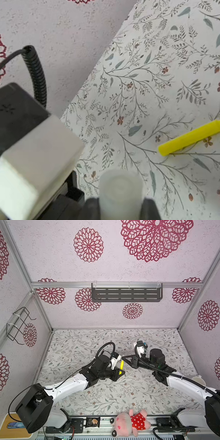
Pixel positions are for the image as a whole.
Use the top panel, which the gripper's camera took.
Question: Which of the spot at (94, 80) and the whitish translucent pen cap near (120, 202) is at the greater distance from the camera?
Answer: spot at (94, 80)

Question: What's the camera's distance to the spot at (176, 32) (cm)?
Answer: 48.5

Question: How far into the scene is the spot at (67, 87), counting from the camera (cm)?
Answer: 76.6

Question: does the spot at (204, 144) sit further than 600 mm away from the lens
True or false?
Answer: false

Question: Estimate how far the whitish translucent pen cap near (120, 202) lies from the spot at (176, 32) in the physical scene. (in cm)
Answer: 45.5

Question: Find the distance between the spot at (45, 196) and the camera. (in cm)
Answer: 9.9

